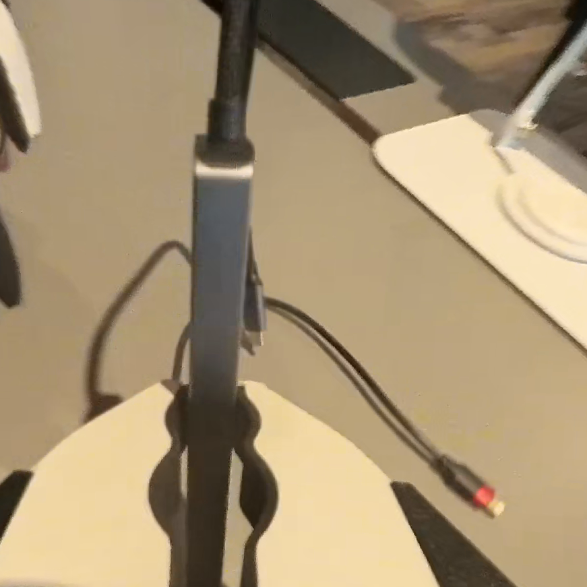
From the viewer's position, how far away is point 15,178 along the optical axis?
0.284 m

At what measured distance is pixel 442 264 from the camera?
0.346 meters

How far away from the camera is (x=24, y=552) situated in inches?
2.58

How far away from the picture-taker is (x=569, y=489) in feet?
0.839

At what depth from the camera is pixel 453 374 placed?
0.933 feet

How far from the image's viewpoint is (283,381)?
24.6 cm

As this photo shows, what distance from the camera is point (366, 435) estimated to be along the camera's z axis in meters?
0.240

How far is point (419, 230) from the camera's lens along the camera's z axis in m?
0.363
